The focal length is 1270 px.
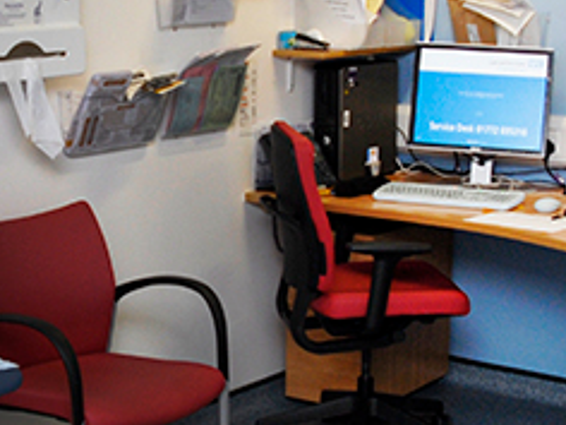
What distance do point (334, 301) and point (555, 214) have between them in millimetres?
711

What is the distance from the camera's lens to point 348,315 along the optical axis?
3.64 meters

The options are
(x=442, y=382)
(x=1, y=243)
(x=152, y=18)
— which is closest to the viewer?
(x=1, y=243)

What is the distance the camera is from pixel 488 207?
3.93m

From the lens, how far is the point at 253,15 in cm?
423

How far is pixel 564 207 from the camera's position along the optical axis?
3.92 m

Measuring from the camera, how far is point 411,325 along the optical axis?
4.18 metres

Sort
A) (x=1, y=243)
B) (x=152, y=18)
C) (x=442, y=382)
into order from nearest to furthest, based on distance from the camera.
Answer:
(x=1, y=243)
(x=152, y=18)
(x=442, y=382)

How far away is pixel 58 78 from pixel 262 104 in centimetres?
96

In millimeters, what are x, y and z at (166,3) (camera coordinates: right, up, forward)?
(-353, 628, 3869)

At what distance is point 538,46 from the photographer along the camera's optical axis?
4356 millimetres

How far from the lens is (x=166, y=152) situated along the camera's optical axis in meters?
3.96

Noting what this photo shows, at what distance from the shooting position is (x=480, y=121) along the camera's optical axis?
4.20 m

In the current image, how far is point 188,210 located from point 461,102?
0.94 meters

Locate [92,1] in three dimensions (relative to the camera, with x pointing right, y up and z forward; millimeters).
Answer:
(-542, 600, 3614)

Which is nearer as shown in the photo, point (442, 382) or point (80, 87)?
point (80, 87)

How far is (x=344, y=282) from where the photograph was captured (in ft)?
12.5

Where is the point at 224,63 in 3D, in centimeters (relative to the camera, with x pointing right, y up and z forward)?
(-19, 46, 397)

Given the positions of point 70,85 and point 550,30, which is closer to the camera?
point 70,85

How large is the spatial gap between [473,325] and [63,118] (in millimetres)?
1849

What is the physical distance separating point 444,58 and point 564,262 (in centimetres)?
83

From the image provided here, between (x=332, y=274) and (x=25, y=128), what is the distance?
94 centimetres

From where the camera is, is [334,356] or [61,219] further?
[334,356]
